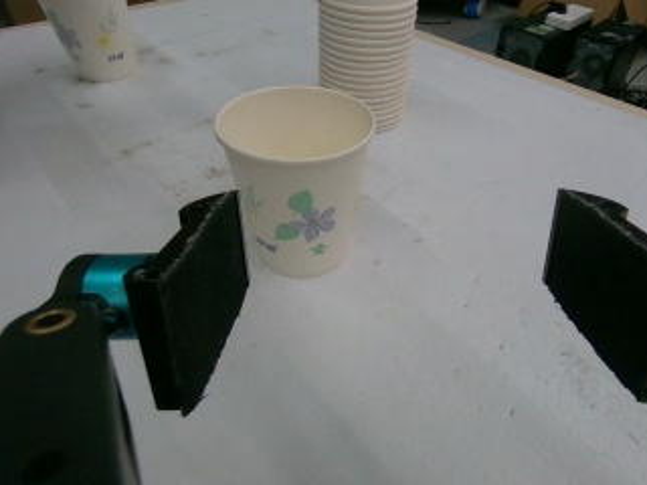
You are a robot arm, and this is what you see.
The camera is separated from the single paper cup at pixel (91, 37) by 15.3 inches.
Comparing point (542, 213) with point (213, 31), the object at greater depth is point (213, 31).
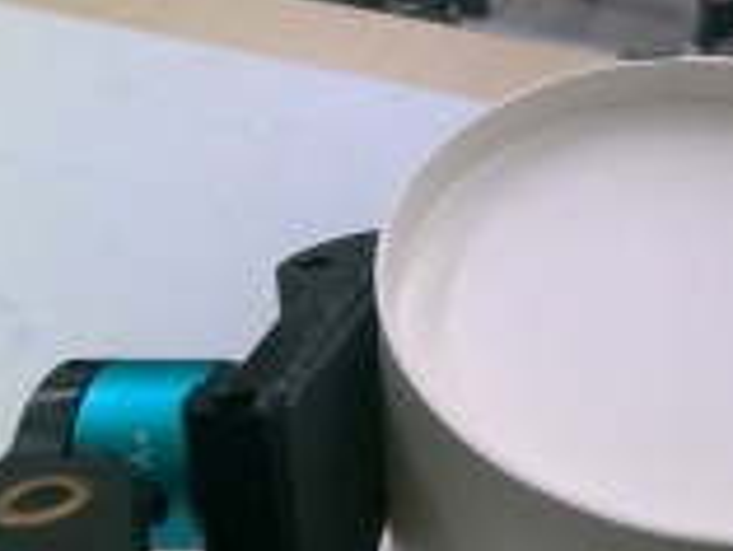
The camera is separated from point (637, 389) by 3.0 inches.
Comparing the cup at pixel (725, 436) with point (562, 179), the object at greater depth is point (562, 179).
